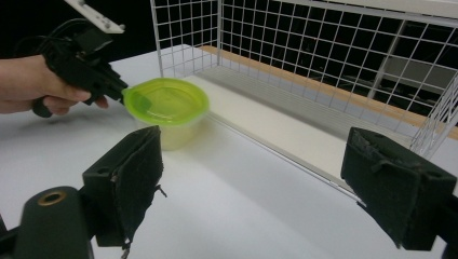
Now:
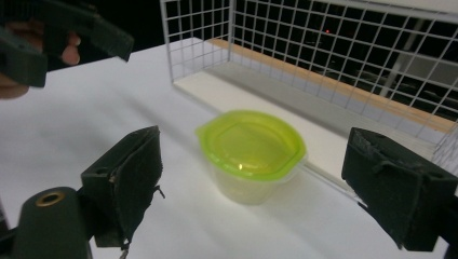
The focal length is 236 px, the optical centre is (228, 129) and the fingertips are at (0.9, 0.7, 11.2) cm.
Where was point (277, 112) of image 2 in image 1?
[265, 112]
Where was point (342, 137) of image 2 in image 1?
[328, 133]
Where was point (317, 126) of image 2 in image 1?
[303, 124]
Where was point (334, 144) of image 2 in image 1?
[319, 139]
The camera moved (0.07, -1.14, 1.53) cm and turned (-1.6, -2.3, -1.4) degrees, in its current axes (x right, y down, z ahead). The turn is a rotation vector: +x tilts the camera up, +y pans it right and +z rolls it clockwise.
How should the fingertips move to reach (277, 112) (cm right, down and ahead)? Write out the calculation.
Same point in image 1: (265, 112)
Lens distortion: small
Corrected for the turn = (265, 112) rotated by (1.6, 2.3, 1.4) degrees = (275, 106)
Shift in y = 106 - 112 = -6 px, too small to triangulate
Estimated depth ≈ 36.8 cm
Right of the camera = (x - centre x) · depth / focal length = (277 - 228) · 36.8 / 236 = 7.6 cm
Down from the camera = (y - centre y) · depth / focal length = (112 - 129) · 36.8 / 236 = -2.7 cm
From the fingertips = (right, down, depth) - fingertips = (7.6, -2.7, 36.8) - (0.9, 0.7, 11.2) = (6.7, -3.4, 25.6) cm
If I closed now, would that point be between the fingertips? no
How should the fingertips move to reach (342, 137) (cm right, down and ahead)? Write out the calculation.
Same point in image 1: (328, 133)
Lens distortion: small
Corrected for the turn = (328, 133) rotated by (1.6, 2.3, 1.4) degrees = (339, 129)
Shift in y = 129 - 137 = -8 px, too small to triangulate
Estimated depth ≈ 32.5 cm
Right of the camera ≈ 15.9 cm
Down from the camera ≈ 1.2 cm
From the fingertips = (right, down, depth) - fingertips = (15.9, 1.2, 32.5) - (0.9, 0.7, 11.2) = (15.0, 0.5, 21.3) cm
If I closed now, would that point be between the fingertips? no
